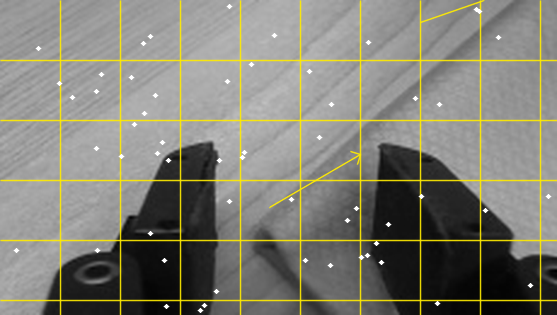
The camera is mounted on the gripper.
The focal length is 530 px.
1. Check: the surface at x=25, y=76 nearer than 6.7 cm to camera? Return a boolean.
false
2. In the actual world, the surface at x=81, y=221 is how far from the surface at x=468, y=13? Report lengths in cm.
approx. 11.3 cm
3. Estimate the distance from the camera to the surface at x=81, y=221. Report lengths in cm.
approx. 10.8 cm
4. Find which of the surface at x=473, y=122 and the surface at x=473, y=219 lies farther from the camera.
the surface at x=473, y=122
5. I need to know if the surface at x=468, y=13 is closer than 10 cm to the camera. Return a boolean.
false
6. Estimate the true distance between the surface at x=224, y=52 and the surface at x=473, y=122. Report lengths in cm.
approx. 6.0 cm
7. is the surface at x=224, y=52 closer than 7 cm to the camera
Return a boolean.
false
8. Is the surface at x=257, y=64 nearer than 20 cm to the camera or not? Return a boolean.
true
